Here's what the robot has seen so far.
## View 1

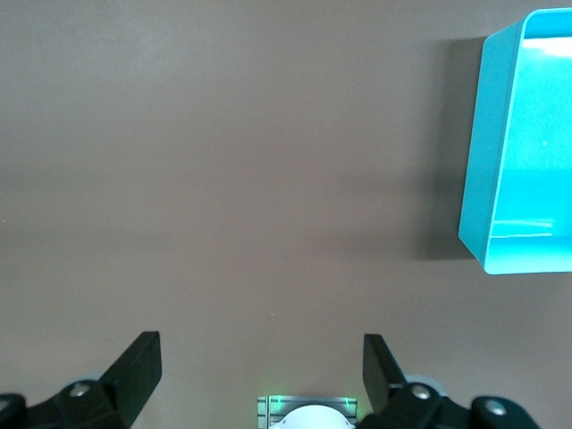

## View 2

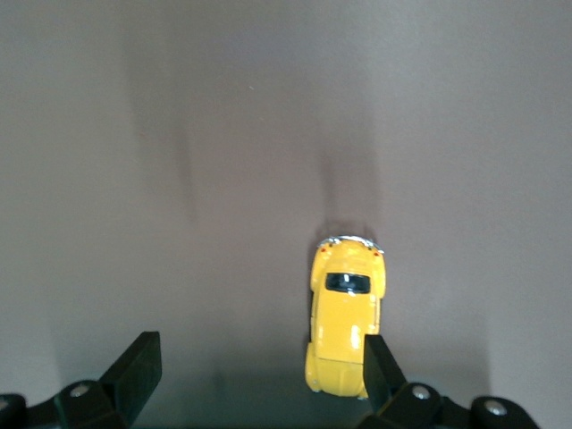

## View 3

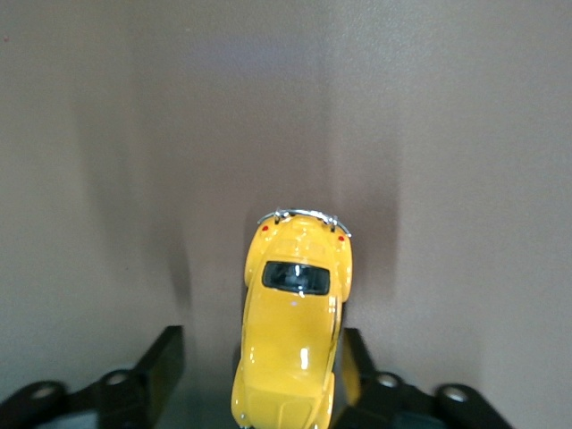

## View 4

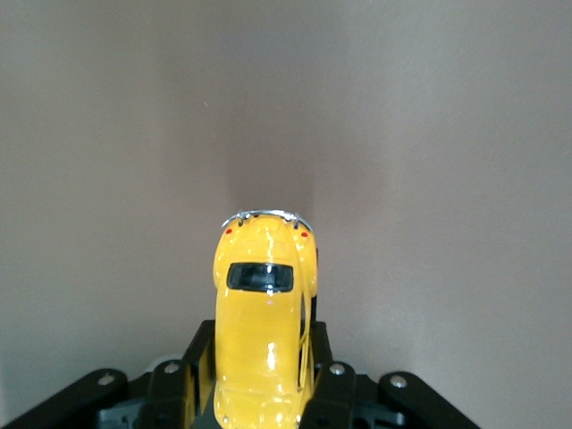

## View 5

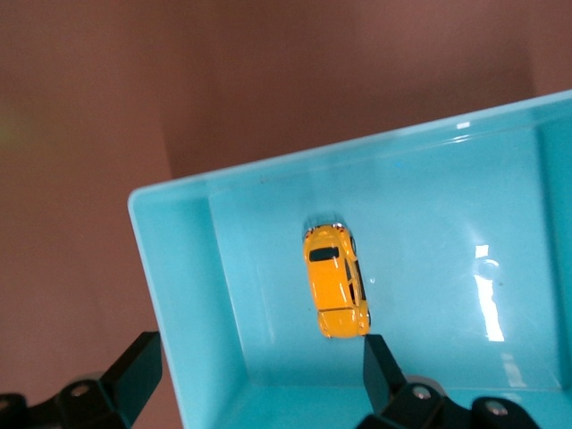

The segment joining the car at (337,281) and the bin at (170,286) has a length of 142 millimetres.
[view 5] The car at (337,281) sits 298 millimetres from the camera.
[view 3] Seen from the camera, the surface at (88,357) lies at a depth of 183 millimetres.
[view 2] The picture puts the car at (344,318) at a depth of 205 millimetres.
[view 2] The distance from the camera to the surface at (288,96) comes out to 218 millimetres.
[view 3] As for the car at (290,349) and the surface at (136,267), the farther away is the surface at (136,267).
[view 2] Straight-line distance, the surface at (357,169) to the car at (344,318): 92 millimetres.
